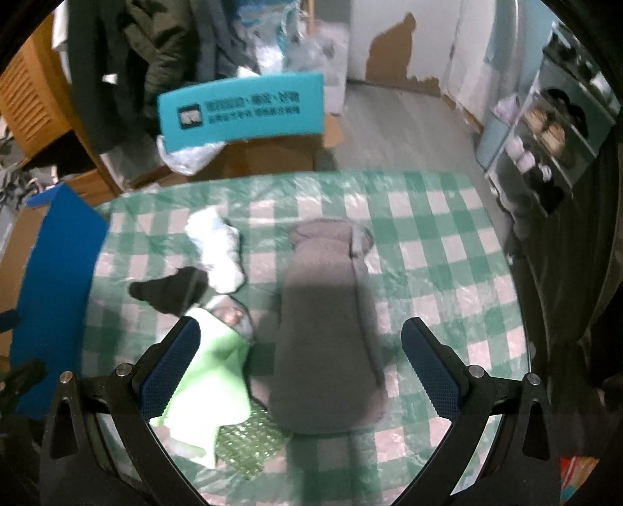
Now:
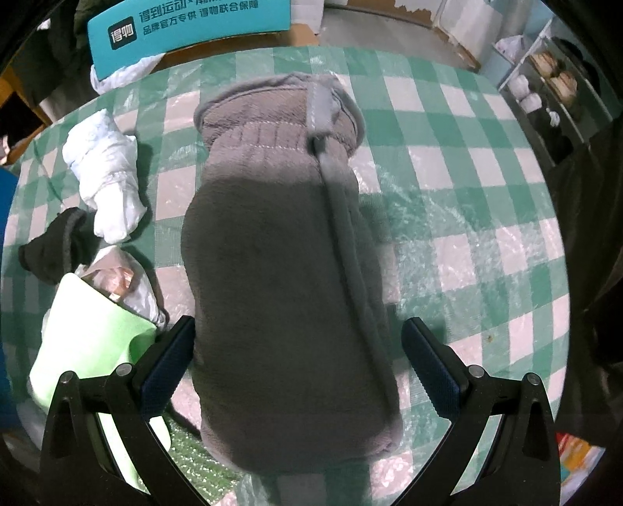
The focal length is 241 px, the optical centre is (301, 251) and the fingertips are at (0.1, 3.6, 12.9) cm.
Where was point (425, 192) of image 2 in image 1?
[408, 270]
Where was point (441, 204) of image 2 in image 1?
[418, 277]
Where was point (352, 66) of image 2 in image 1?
[368, 187]
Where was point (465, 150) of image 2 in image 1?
[438, 239]
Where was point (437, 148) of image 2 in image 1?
[419, 241]
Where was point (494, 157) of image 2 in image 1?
[460, 240]
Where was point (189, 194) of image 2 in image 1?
[272, 270]
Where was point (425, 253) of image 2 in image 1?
[406, 306]
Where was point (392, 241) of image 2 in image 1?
[386, 300]
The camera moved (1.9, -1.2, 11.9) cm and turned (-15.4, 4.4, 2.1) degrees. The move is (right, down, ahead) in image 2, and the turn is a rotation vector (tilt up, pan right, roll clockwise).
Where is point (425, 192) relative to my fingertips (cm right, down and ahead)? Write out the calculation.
Match in image 1: (408, 270)
Lens distortion: noticeable, but triangulation still works here
With the camera's turn undone = (408, 270) rotated by (15.4, -4.4, -2.1) degrees = (387, 201)
Disparity in x = 387 - 425 = -38 px
Pixels from centre = 387 - 301 = 86 px
Depth = (focal length × move right - pixels from centre × move ahead) / disparity = (241 × 1.9 - 86 × 11.9) / (-38) = (457.9 - 1023.4) / (-38) = -565.5 / (-38) = 14.9 cm
Right of the camera ≈ 8.7 cm
Down from the camera ≈ -4.2 cm
From the fingertips = (right, down, depth) - fingertips = (8.7, -4.2, 14.9) - (0.1, 3.6, 12.9) = (8.6, -7.8, 2.0) cm
Between the fingers? no
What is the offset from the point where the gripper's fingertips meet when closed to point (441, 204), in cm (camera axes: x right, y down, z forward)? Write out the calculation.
Match in image 1: (418, 277)
Lens distortion: noticeable, but triangulation still works here
With the camera's turn undone = (418, 277) rotated by (15.4, -4.4, -2.1) degrees = (396, 208)
Disparity in x = 396 - 441 = -45 px
Pixels from centre = 396 - 301 = 95 px
Depth = (focal length × move right - pixels from centre × move ahead) / disparity = (241 × 1.9 - 95 × 11.9) / (-45) = (457.9 - 1130.5) / (-45) = -672.6 / (-45) = 14.9 cm
Right of the camera ≈ 10.0 cm
Down from the camera ≈ -3.4 cm
From the fingertips = (right, down, depth) - fingertips = (10.0, -3.4, 14.9) - (0.1, 3.6, 12.9) = (9.9, -7.0, 2.0) cm
Between the fingers? no
